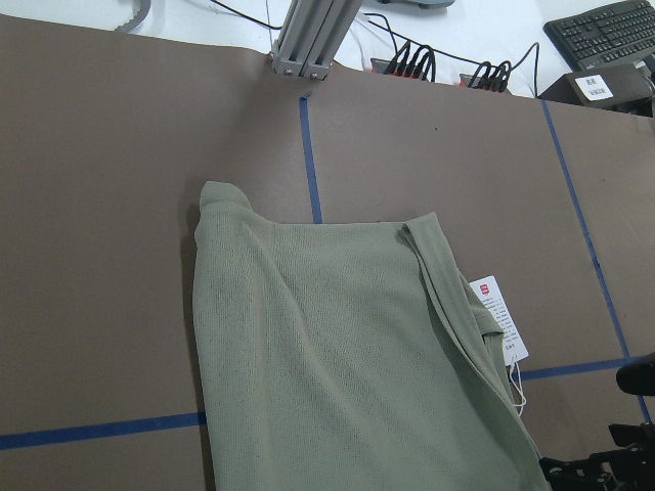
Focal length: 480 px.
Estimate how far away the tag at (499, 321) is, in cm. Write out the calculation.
Physical size ≈ 9.9 cm
Edge pixels: (481, 279), (517, 360)
Size in the image = √((517 − 481)² + (360 − 279)²) = 89 px
Distance = focal length × physical size / size in the image = 480 × 9.9 / 89 = 53.4 cm
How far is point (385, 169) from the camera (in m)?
0.573
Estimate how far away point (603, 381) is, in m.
0.574
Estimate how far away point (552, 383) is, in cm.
54.5
